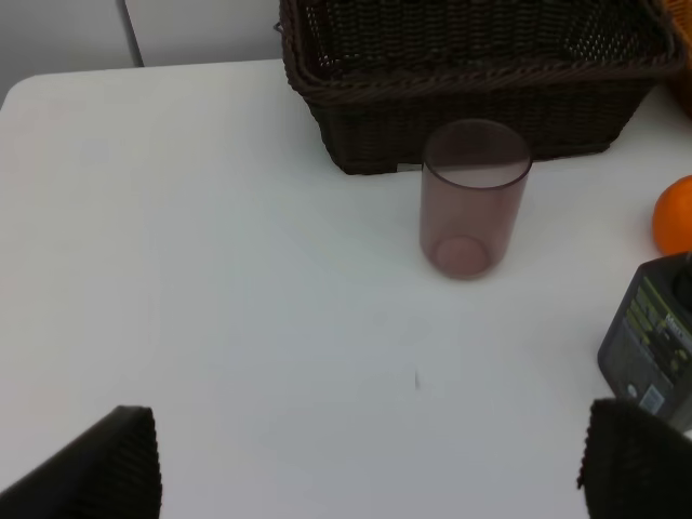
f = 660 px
Can you estimate how wide the cup at column 477, row 161 actually is? Report lengths in centimetres. Leave out the unit.
=> 6.5
How far is the dark basket at column 385, row 70 from me, looking through this camera? Report lengths in centimetres. Leave out the unit.
=> 65.7
Figure out the length of the cup at column 477, row 161. Report lengths in centimetres. Leave out the unit.
=> 11.2
